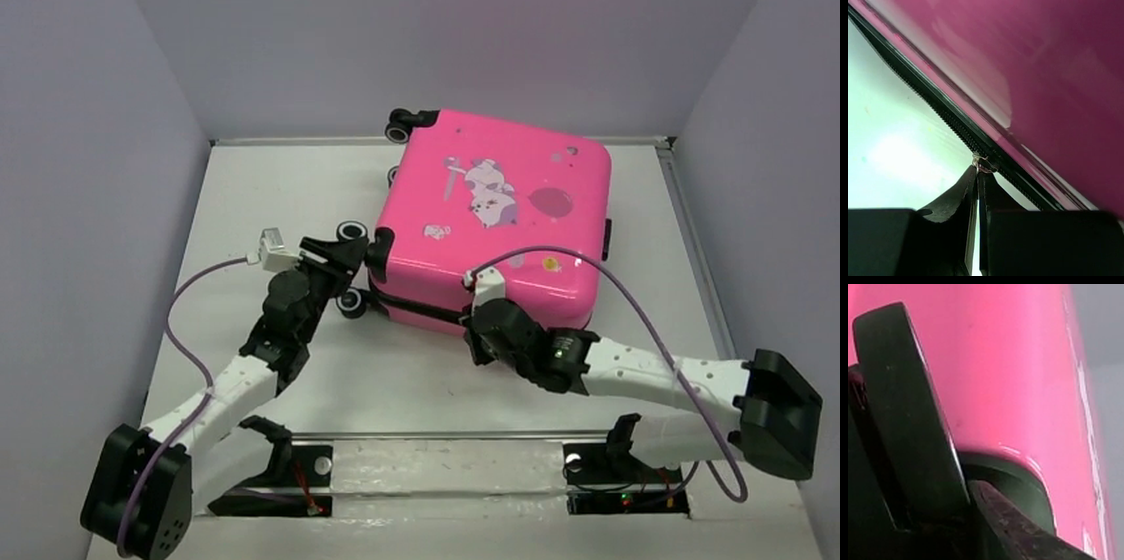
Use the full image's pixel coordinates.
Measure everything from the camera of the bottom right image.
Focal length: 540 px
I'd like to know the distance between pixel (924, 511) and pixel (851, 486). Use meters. 0.018 meters.
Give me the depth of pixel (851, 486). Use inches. 4.7 inches.
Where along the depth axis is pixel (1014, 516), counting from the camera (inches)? 4.6 inches.
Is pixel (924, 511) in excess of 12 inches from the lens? No.
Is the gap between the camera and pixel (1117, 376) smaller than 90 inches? Yes.
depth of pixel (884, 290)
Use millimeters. 224 millimeters.
